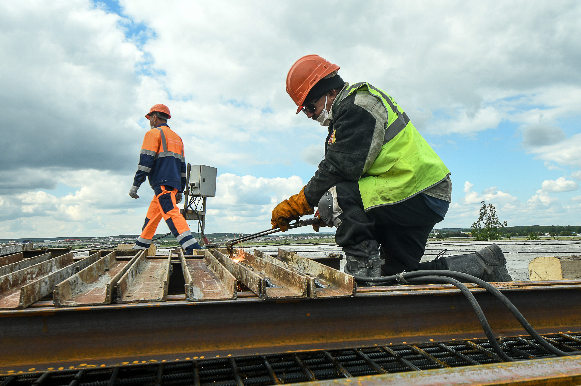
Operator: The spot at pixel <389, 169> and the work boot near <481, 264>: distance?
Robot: ~2.3 feet.
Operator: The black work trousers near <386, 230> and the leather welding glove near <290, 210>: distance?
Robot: ~1.7 feet.
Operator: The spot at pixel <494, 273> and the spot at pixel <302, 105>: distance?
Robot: ~4.4 feet.
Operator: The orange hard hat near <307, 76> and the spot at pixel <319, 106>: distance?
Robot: ~0.6 feet.
